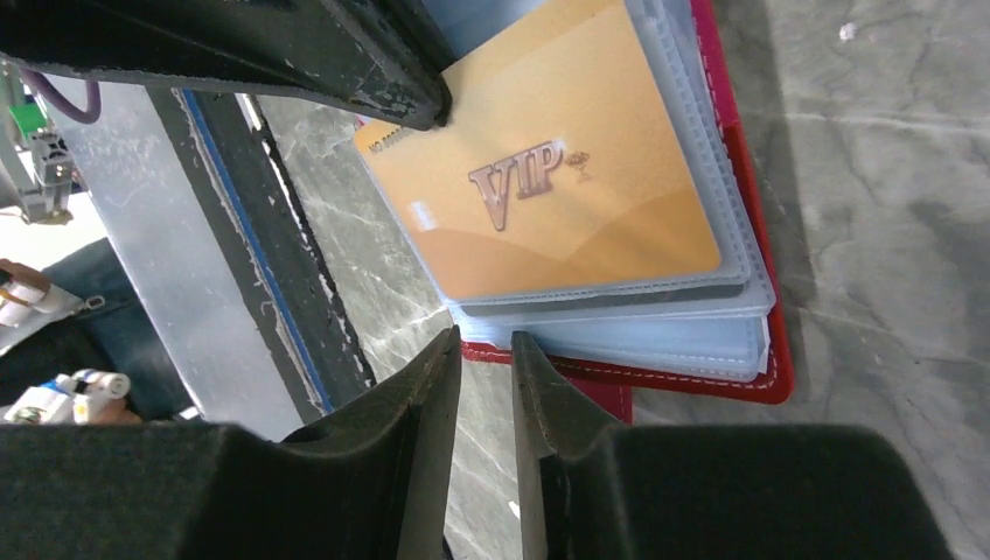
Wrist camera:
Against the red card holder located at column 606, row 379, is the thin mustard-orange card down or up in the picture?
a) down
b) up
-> b
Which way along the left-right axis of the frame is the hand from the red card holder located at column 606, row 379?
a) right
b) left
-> b
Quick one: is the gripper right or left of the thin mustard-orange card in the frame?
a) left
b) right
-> a
